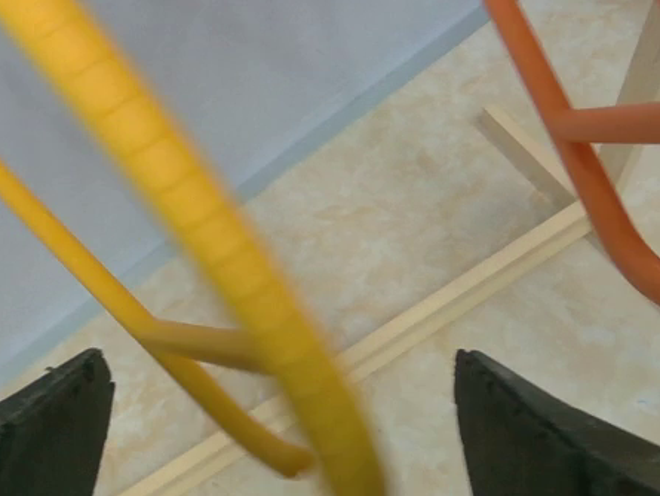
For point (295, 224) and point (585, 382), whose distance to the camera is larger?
My answer is point (295, 224).
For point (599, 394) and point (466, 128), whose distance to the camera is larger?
My answer is point (466, 128).
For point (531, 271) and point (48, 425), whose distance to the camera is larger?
My answer is point (531, 271).
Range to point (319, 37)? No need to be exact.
Maybe 584 mm.
